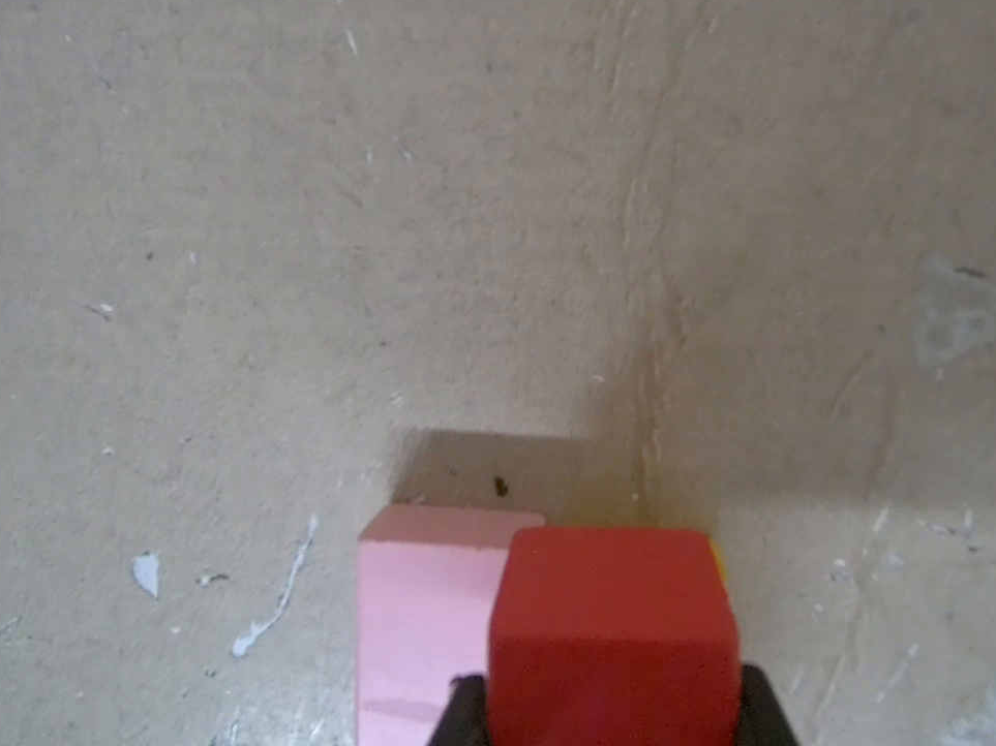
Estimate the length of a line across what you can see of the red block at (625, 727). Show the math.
True size ≈ 2.7 cm
Opposite edges: (489, 727), (733, 727)
Apparent size = 733 − 489 = 244 px
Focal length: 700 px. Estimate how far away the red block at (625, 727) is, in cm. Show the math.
Distance from the camera = focal length × true size / apparent size = 700 × 2.7 / 244 = 7.7 cm
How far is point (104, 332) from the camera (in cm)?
12.7
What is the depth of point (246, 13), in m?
0.120
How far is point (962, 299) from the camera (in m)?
0.119
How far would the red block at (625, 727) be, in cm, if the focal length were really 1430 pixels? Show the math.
Distance from the camera = focal length × true size / apparent size = 1430 × 2.7 / 244 = 15.8 cm
